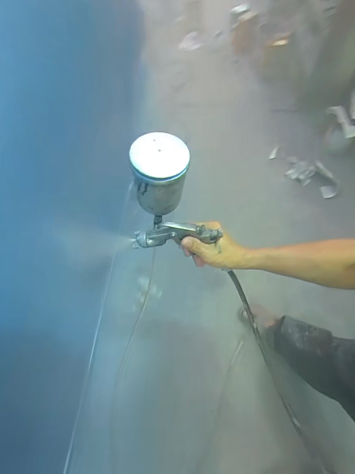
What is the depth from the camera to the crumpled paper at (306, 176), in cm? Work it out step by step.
Edges: (287, 160), (337, 189)
Real span across the view ≈ 37.9 cm
Span in the image = √((337 - 287)² + (189 - 160)²) = 58 px
Focal length ≈ 250 px
Depth = focal length × real span / span in the image = 250 × 37.9 / 58 = 163.4 cm
